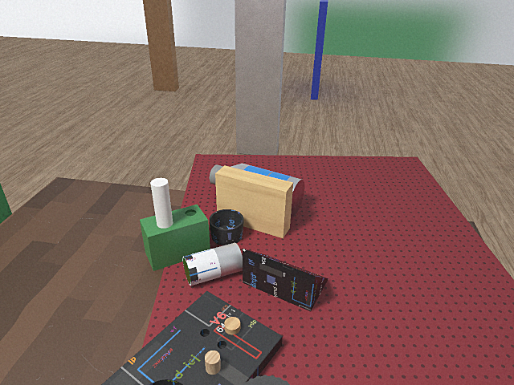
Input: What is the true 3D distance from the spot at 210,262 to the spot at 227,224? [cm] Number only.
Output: 10
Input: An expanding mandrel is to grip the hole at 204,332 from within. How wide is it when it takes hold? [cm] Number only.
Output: 1
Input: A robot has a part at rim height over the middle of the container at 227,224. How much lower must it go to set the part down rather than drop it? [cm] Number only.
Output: 2
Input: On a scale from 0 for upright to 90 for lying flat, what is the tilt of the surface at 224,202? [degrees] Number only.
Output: 0
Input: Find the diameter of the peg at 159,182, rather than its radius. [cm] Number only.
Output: 2
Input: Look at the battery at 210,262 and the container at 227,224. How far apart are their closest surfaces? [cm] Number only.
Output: 2
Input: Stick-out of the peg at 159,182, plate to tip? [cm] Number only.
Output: 5
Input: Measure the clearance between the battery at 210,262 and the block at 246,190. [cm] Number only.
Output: 6
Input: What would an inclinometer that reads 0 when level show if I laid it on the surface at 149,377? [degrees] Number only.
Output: 0
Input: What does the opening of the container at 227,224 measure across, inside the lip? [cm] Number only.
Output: 4
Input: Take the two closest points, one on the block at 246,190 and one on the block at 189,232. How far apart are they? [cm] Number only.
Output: 4
